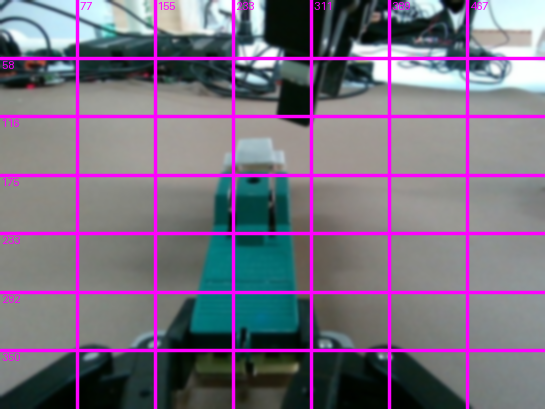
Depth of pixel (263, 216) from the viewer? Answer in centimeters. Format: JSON {"result_cm": 17.9}
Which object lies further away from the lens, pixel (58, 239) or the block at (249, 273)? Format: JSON {"result": "pixel (58, 239)"}
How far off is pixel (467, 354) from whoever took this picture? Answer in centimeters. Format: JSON {"result_cm": 15.2}
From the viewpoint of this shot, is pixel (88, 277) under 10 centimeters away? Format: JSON {"result": false}
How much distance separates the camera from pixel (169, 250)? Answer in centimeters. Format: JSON {"result_cm": 21.3}
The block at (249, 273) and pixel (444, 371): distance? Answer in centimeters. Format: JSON {"result_cm": 9.7}
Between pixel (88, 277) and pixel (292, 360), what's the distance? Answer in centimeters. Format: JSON {"result_cm": 13.1}
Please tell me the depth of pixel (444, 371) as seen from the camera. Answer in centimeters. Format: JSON {"result_cm": 14.5}
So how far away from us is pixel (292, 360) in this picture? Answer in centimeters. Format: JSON {"result_cm": 13.6}
